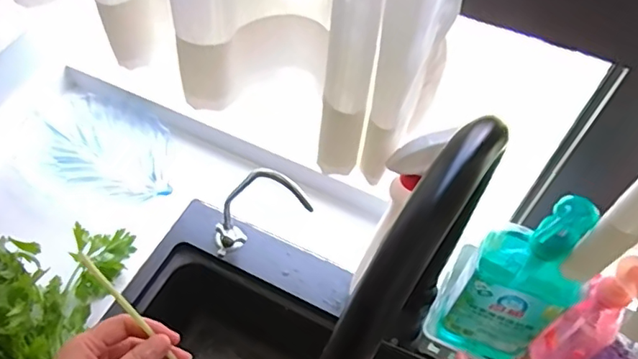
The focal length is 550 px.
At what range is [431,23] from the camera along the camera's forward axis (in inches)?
16.84

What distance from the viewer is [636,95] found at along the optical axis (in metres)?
0.481

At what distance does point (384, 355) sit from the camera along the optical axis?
0.795 metres

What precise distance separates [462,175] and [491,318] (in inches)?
13.01

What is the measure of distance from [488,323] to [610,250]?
169 millimetres

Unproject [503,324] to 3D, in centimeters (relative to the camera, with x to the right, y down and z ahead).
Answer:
(19.1, 15.4, 58.8)

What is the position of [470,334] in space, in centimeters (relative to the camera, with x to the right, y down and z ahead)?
(17.1, 18.0, 63.9)

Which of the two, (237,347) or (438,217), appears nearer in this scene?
(438,217)

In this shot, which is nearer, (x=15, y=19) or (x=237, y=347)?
(x=15, y=19)

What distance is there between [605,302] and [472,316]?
125mm

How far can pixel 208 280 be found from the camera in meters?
0.836

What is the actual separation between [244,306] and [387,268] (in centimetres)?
62.9

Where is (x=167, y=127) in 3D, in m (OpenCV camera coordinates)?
(-0.235, -0.078, 0.838)

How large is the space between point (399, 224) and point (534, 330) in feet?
1.182

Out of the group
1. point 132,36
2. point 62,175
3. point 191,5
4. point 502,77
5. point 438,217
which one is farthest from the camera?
point 62,175

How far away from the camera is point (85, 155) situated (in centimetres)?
82.9

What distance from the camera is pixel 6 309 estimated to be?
0.545 meters

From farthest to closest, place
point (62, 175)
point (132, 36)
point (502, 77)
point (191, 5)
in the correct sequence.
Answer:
point (62, 175), point (502, 77), point (132, 36), point (191, 5)

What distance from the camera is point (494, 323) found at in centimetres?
59.1

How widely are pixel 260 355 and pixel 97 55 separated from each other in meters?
0.570

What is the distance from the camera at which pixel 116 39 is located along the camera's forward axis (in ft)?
1.918

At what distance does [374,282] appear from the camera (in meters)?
0.293

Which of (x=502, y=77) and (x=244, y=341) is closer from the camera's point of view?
(x=502, y=77)
